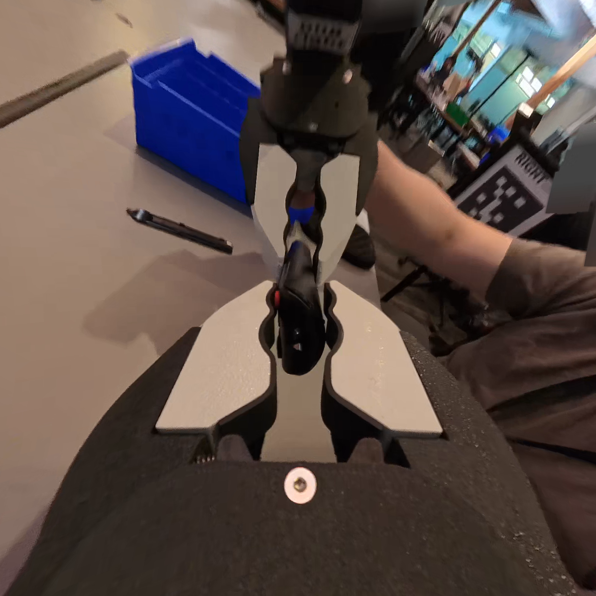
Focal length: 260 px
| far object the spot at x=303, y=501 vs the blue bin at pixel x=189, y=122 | blue bin at pixel x=189, y=122 |
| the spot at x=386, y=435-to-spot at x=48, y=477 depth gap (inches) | 5.0 |
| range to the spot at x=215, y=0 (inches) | 42.5 |
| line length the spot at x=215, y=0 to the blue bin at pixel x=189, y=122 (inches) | 47.4 |
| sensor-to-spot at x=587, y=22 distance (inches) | 163.5 |
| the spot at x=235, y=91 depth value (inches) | 19.5 |
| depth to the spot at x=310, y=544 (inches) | 1.6 |
